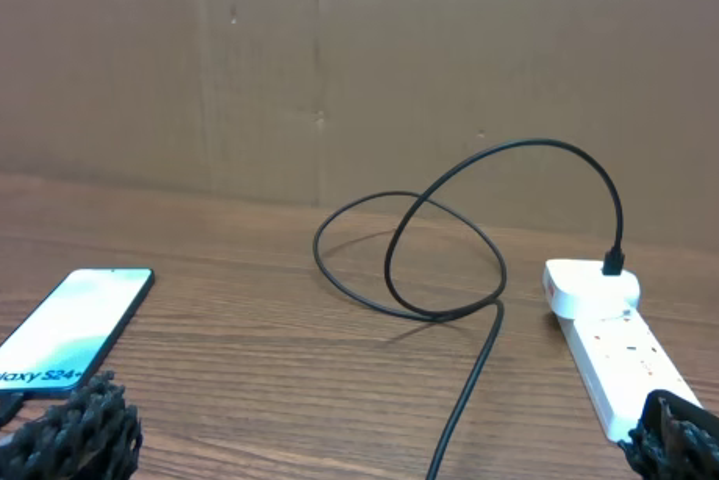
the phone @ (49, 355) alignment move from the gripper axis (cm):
25 left, then 16 down
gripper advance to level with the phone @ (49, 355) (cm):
22
